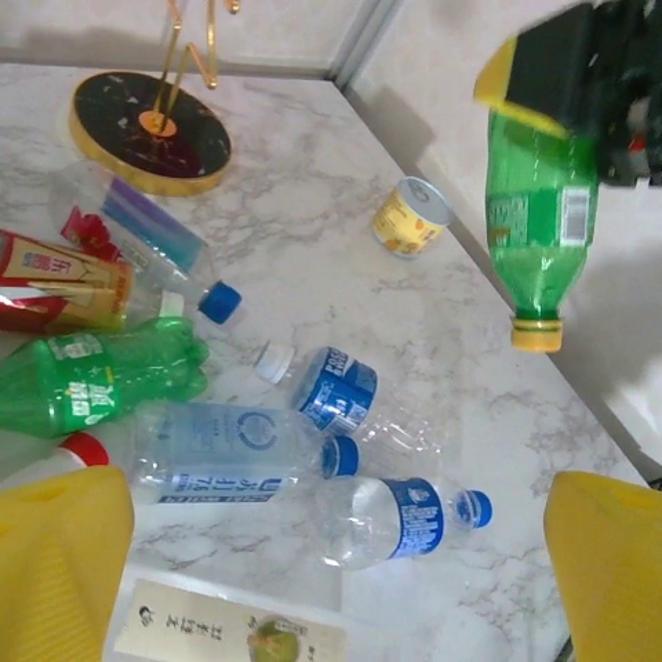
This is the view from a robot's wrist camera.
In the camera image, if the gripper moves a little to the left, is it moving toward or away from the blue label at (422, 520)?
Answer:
away from
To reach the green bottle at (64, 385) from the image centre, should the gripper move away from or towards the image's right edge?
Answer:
away from
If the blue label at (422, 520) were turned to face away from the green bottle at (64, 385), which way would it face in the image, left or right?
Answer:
right
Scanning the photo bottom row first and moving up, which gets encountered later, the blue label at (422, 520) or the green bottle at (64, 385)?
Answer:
the green bottle
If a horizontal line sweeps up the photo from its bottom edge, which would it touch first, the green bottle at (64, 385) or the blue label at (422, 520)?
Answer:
the blue label
